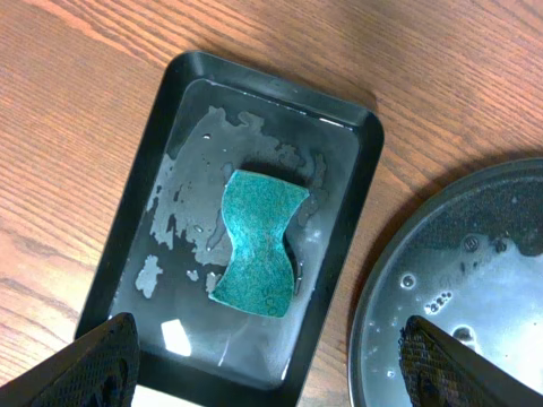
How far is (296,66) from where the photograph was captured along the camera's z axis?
34.0 cm

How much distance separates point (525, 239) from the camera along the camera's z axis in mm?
338

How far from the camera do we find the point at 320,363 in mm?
333

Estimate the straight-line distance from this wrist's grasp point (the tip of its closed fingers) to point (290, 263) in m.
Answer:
0.21

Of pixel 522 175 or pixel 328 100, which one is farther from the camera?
pixel 522 175

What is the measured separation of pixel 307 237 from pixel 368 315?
0.09 metres

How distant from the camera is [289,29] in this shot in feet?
1.12

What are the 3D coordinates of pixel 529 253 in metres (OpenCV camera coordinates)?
(0.239, 0.047, 0.338)

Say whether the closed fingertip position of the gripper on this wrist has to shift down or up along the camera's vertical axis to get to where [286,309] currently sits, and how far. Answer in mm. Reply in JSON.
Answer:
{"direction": "down", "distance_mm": 53}

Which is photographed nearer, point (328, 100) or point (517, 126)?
point (328, 100)

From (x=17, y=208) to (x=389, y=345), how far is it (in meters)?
0.36

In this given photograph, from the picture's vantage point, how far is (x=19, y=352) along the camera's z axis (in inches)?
12.79

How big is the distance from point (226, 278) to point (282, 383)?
0.372 ft

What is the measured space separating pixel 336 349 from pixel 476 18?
0.34m

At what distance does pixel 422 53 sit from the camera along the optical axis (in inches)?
13.53

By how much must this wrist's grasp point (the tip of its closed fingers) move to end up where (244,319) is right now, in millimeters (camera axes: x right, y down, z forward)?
(-22, 70, 234)

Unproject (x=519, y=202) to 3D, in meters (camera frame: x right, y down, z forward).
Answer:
(0.230, -0.001, 0.338)

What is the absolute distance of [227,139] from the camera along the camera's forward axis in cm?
33.3

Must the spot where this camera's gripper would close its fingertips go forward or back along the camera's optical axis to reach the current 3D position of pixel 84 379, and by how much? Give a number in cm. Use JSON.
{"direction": "back", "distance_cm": 2.5}

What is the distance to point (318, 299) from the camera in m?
0.33

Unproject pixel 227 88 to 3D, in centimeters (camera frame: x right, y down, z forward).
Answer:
(-4.0, -10.5, 33.5)

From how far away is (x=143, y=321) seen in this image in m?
0.33

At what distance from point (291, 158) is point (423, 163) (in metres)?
0.12
